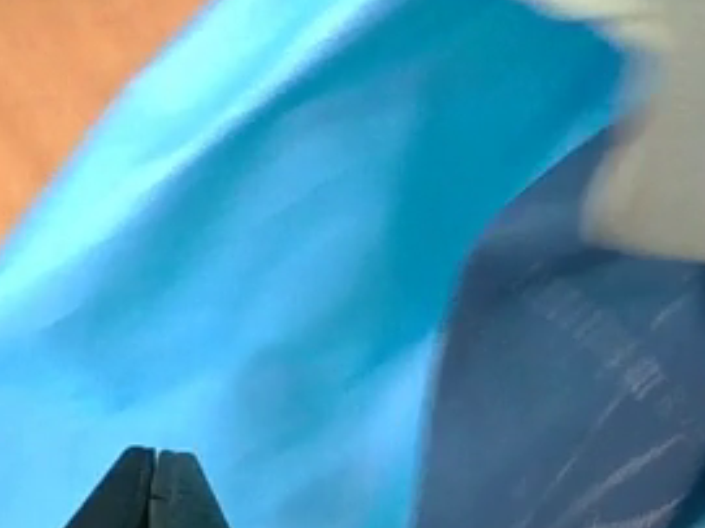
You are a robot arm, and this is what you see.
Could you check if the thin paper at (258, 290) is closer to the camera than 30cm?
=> Yes.
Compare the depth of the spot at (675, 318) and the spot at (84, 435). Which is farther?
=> I'd go with the spot at (84, 435).
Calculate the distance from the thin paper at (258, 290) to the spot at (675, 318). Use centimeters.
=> About 6cm.
